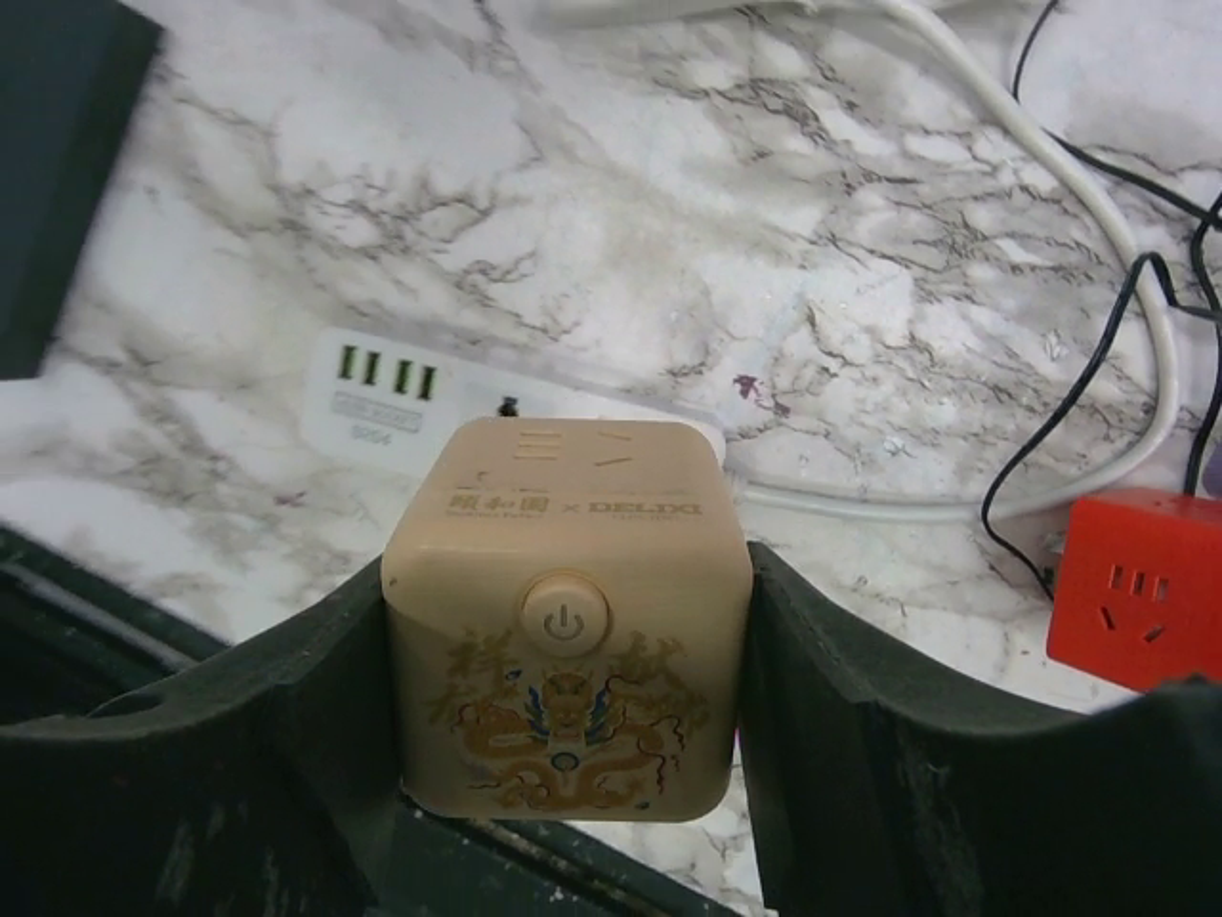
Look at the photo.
Look at the beige cube adapter near (566, 564). Is the red block near (1138, 583) closer to the camera than that, or farther?
a: closer
b: farther
b: farther
Which way must the white power strip near (388, 402) move to reach the red block near (1138, 583), left or right?
a: right
b: left
a: right
Take the red block near (1138, 583) as the reference point: in the frame, is the white power strip near (388, 402) up or down from it?
a: up
b: down
a: up
Which way, left or right, should the beige cube adapter near (566, 564) be dragged across the image to reach the red block near (1138, 583)?
a: right
b: left
a: right
